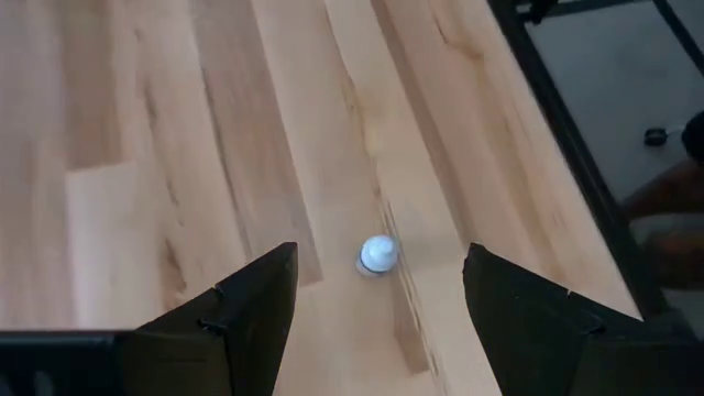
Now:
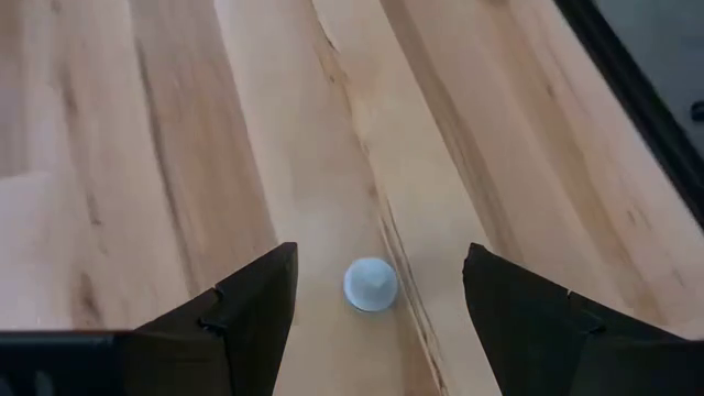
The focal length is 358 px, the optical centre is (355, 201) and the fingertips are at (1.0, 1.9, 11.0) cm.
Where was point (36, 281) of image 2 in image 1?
[132, 243]
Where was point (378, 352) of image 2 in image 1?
[378, 305]
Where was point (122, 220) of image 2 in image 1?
[194, 201]
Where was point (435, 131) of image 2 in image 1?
[424, 152]
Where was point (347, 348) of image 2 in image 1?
[356, 301]
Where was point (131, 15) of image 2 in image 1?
[198, 51]
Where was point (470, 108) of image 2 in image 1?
[450, 137]
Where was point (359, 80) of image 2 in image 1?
[371, 112]
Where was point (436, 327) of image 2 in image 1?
[418, 291]
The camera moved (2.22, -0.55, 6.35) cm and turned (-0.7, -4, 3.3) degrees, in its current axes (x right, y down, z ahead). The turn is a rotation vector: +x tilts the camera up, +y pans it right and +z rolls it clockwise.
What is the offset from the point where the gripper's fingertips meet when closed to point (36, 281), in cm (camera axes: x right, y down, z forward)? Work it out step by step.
Match in image 1: (132, 243)
Lens distortion: small
Without the rotation = (132, 243) rotated by (0.7, 4, -3.3) degrees = (168, 249)
Parallax in x = 168 - 36 = 132 px
Pixels from centre = 168 - 355 = -187 px
Depth = (focal length * move right - pixels from centre * move ahead) / parallax = (358 * 2.22 - (-187) * 6.35) / 132 = (794.76 - (-1187.45)) / 132 = 1982.21 / 132 = 15.0 cm
Right of the camera = (x - centre x) * depth / focal length = (36 - 355) * 15.0 / 358 = -13.4 cm
Down from the camera = (y - centre y) * depth / focal length = (281 - 201) * 15.0 / 358 = 3.4 cm
Offset = (right, down, depth) - fingertips = (-13.4, 3.4, 15.0) - (1.0, 1.9, 11.0) = (-14.4, 1.5, 4.0) cm
Between the fingers? no
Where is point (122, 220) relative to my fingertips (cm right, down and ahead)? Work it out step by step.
Match in image 1: (194, 201)
Lens distortion: small
Without the rotation = (194, 201) rotated by (0.7, 4, -3.3) degrees = (223, 205)
Parallax in x = 223 - 122 = 101 px
Pixels from centre = 223 - 355 = -132 px
Depth = (focal length * move right - pixels from centre * move ahead) / parallax = (358 * 2.22 - (-132) * 6.35) / 101 = (794.76 - (-838.2)) / 101 = 1632.96 / 101 = 16.2 cm
Right of the camera = (x - centre x) * depth / focal length = (122 - 355) * 16.2 / 358 = -10.5 cm
Down from the camera = (y - centre y) * depth / focal length = (220 - 201) * 16.2 / 358 = 0.9 cm
Offset = (right, down, depth) - fingertips = (-10.5, 0.9, 16.2) - (1.0, 1.9, 11.0) = (-11.5, -1.0, 5.2) cm
Between the fingers? no
